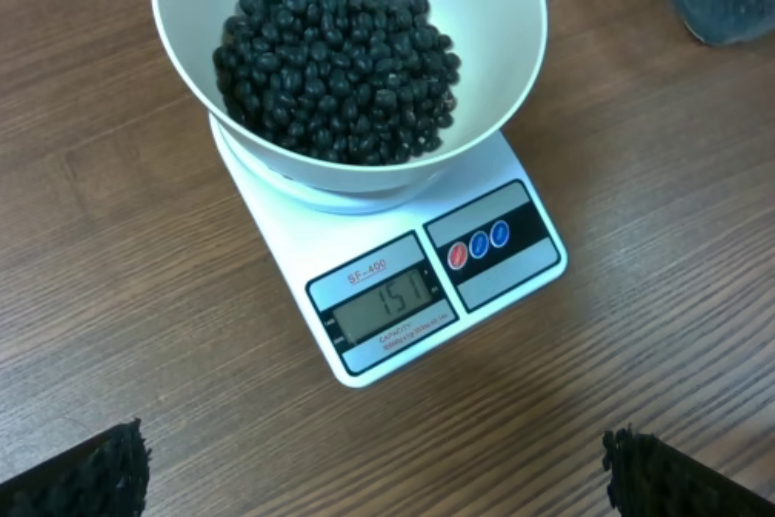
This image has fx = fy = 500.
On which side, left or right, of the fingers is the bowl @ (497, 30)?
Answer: Relative to my fingers, the bowl @ (497, 30) is on my right.
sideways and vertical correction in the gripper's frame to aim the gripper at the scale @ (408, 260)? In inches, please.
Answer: Aligning the claw with the scale @ (408, 260) in the tool frame takes 0.4 in right and 1.6 in down.
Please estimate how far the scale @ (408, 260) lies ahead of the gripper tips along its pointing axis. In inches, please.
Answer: The gripper's remaining advance to be level with the scale @ (408, 260) is 7.0 in.
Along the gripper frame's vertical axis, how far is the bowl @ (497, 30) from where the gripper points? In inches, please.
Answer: The TCP, moving up or down in the gripper frame to center on the bowl @ (497, 30), needs to go 2.9 in up.
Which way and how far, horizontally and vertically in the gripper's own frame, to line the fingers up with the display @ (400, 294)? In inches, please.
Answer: To center the display @ (400, 294) on the tool axis, the gripper moves 0.2 in right and 2.2 in down.
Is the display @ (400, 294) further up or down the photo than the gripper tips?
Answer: The display @ (400, 294) is further up in the photo.
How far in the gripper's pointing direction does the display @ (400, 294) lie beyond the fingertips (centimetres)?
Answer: Measured along the approach axis, the fingertips are short of the display @ (400, 294) by 16.9 cm.
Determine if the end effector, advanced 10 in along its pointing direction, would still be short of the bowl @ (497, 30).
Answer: No.
